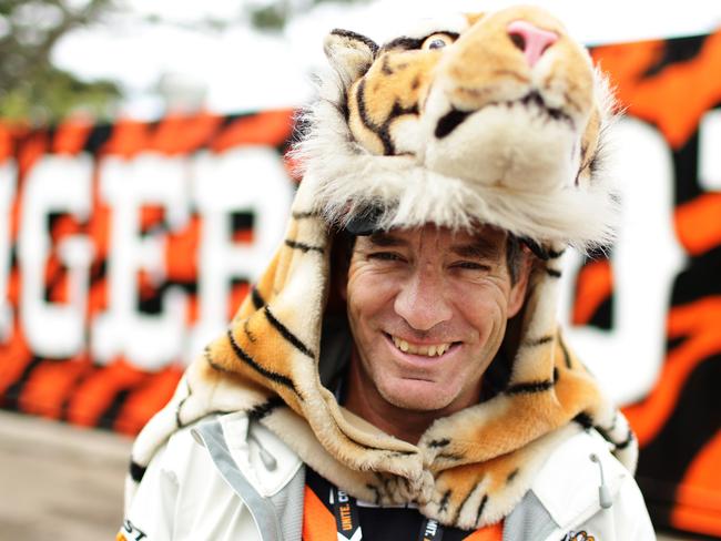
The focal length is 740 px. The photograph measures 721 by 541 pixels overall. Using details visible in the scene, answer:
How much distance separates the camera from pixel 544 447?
152cm

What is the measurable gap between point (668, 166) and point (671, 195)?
149 millimetres

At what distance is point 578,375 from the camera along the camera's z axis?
1646mm

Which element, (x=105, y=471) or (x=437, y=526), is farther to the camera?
(x=105, y=471)

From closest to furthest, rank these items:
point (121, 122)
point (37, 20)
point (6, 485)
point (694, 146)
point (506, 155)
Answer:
1. point (506, 155)
2. point (694, 146)
3. point (6, 485)
4. point (121, 122)
5. point (37, 20)

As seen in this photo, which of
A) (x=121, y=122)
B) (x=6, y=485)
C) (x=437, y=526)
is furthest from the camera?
(x=121, y=122)

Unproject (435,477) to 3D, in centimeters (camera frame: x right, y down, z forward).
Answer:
(15, 41, 148)

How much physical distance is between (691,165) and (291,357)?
114 inches

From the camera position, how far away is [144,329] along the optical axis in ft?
19.0

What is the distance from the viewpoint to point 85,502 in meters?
4.72

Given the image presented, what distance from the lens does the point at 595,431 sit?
1633 mm

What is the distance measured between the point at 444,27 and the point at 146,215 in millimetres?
4837

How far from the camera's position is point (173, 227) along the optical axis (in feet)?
18.5

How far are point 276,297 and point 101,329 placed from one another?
487 centimetres

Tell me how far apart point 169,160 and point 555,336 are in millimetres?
4631

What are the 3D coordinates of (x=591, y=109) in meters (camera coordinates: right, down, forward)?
(0.38, -0.27, 1.23)

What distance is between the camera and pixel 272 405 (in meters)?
1.55

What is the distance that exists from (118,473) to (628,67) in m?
4.18

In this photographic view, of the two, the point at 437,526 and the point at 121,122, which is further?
the point at 121,122

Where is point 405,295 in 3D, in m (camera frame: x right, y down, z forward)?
(0.08, 0.05, 1.40)

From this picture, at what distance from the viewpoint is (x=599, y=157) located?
143 cm

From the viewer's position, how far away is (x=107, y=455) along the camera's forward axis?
5531 mm
